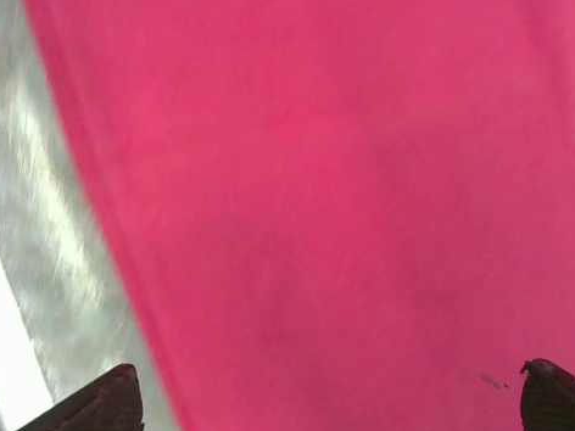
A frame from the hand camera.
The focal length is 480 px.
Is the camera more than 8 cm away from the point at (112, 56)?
Yes

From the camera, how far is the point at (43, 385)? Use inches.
7.1

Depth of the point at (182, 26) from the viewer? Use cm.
19.8

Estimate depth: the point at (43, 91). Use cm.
18.7

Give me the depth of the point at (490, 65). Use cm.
22.3

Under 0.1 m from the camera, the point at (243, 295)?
No

